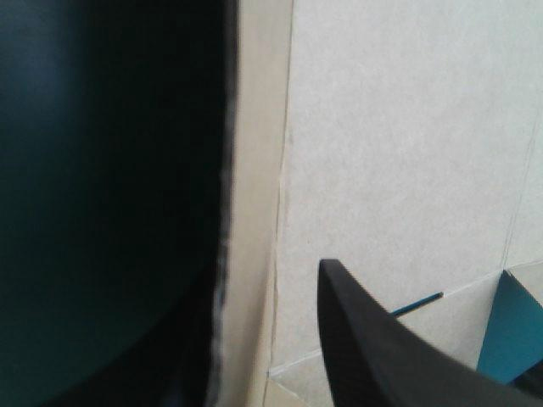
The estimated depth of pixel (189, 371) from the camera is 7.0 cm.
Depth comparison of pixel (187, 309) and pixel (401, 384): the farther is pixel (187, 309).
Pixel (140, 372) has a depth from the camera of 6.8 cm.
